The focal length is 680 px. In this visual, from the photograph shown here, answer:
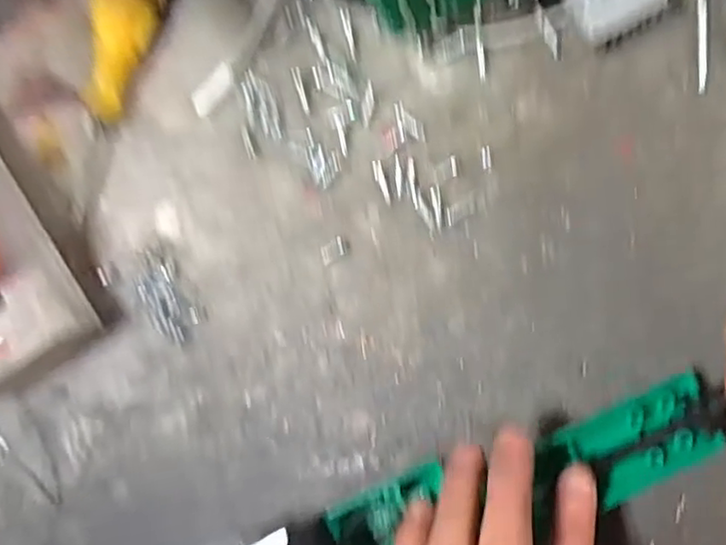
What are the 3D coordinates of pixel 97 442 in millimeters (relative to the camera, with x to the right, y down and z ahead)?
(-113, 77, 317)

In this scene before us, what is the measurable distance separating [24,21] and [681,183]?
0.288m

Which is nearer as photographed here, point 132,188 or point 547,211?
point 547,211

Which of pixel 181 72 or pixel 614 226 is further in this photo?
pixel 181 72

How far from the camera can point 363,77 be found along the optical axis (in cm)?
29.8

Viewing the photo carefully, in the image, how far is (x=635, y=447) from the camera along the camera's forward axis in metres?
0.242

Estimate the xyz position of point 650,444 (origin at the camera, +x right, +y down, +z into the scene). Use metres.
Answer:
(0.111, 0.066, 0.241)

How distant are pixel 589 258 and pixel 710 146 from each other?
0.065 meters

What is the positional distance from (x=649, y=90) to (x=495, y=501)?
6.74 inches

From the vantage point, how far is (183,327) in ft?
1.017

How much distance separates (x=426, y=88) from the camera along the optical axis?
291 mm

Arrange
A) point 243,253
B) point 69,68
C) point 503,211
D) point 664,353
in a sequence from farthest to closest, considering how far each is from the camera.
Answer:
point 69,68
point 243,253
point 503,211
point 664,353

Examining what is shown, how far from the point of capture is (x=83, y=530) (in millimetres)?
313

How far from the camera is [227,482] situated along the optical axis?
298 mm

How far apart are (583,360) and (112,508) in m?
0.215

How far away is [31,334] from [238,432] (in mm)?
87

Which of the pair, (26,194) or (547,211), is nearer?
(547,211)

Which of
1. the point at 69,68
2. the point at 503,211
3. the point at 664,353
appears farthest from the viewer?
the point at 69,68

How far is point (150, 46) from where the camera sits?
321 mm

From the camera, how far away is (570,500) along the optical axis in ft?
0.752

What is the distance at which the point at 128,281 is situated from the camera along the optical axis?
0.317 m

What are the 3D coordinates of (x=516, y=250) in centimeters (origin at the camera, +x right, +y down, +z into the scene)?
(6.4, -0.8, 27.2)

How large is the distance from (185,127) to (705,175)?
21.7 centimetres
